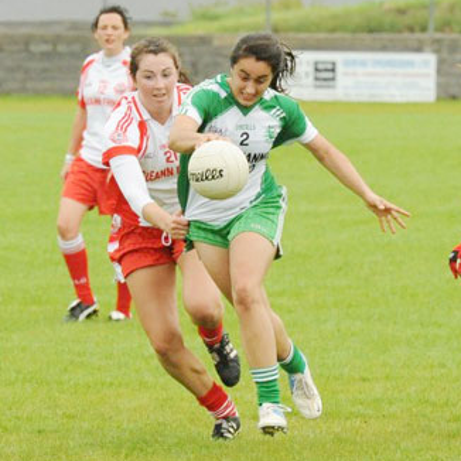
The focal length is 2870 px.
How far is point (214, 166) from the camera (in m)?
12.129
